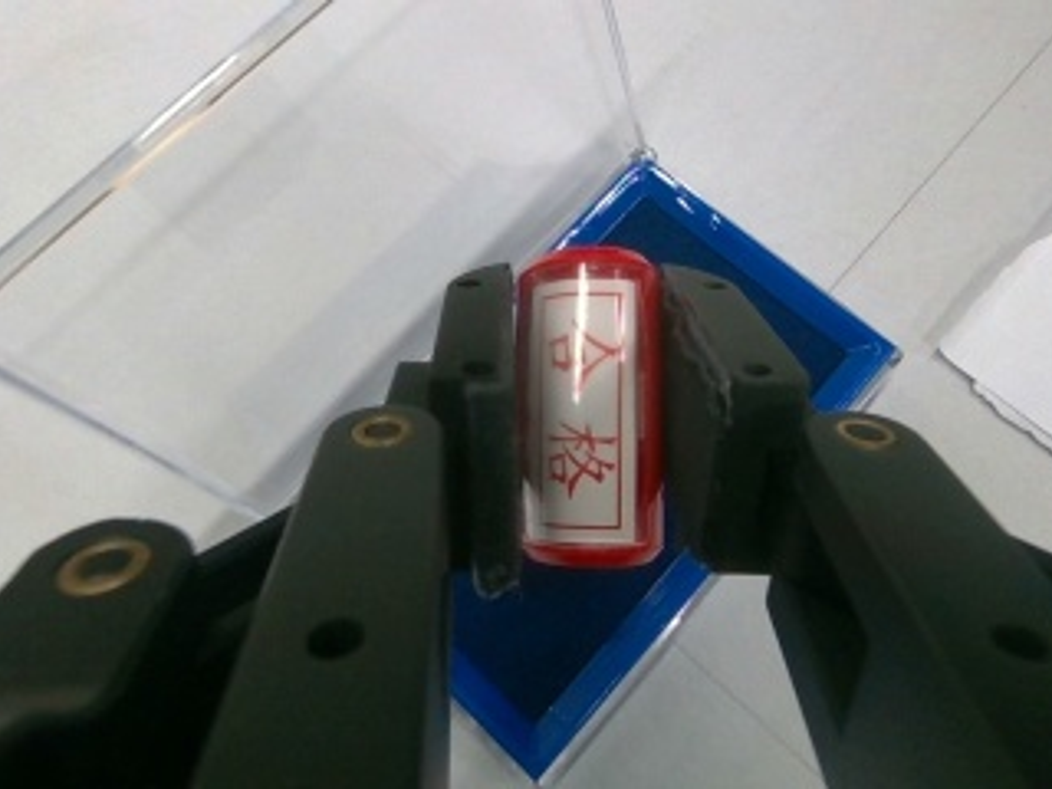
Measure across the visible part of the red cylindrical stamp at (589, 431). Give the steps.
Actual span ≈ 4.8 cm
Edges: (587, 248), (591, 566)
Apparent span = √((591 - 587)² + (566 - 248)²) = 318 px
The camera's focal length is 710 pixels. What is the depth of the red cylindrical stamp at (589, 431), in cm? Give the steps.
Depth = focal length · actual span / apparent span = 710 · 4.8 / 318 = 10.7 cm
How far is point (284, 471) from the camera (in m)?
0.187
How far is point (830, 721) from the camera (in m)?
0.072
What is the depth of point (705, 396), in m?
0.089
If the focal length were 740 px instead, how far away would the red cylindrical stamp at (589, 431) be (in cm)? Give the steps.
Depth = focal length · actual span / apparent span = 740 · 4.8 / 318 = 11.2 cm
